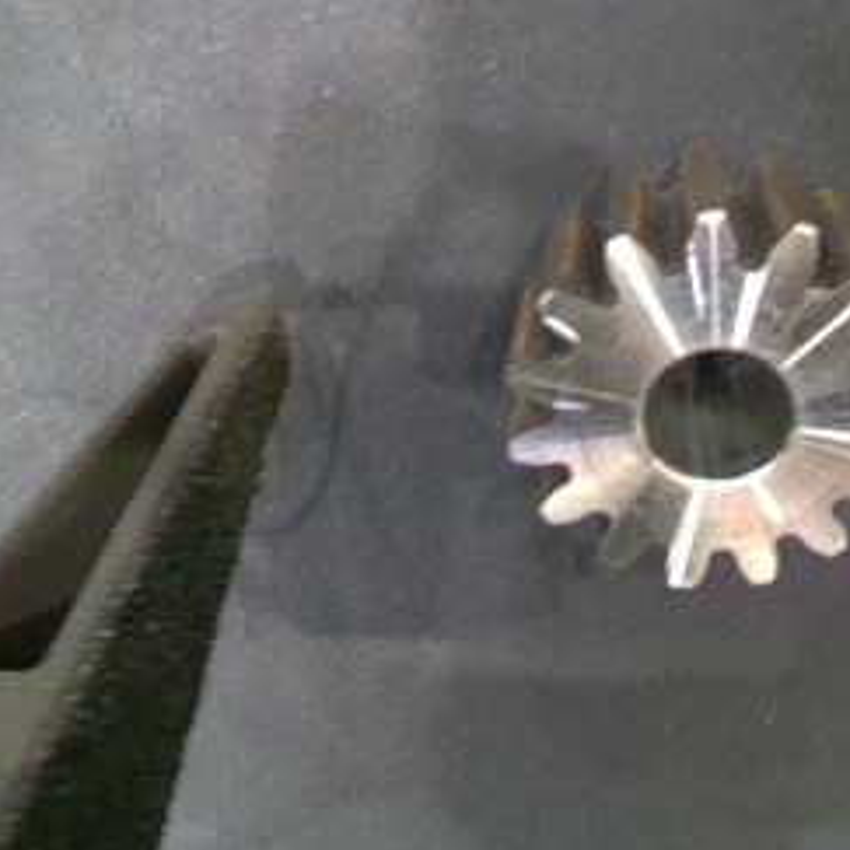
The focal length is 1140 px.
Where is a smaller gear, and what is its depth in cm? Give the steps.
Position in the image: (645, 421)
Edges: (617, 204), (793, 537)
Apparent span = sqrt((793 - 617)**2 + (537 - 204)**2) = 377 px
True span ~ 3.7 cm
Depth = focal length * true span / apparent span = 1140 * 3.7 / 377 = 11.2 cm
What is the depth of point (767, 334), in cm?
10.3
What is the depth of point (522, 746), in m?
0.166
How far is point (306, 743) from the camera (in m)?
0.167
